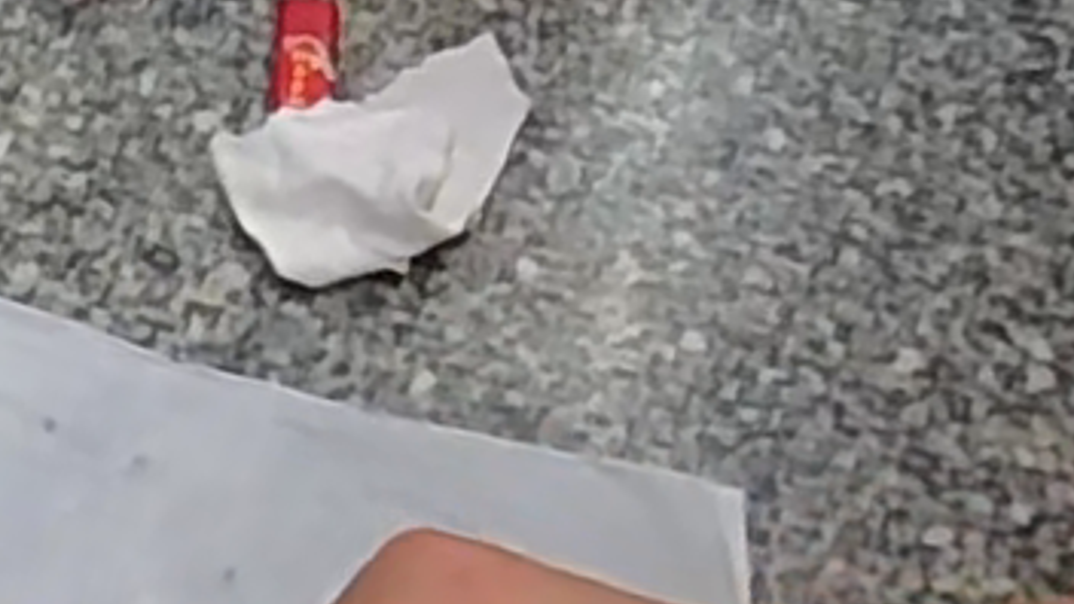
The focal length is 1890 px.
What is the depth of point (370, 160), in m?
0.502
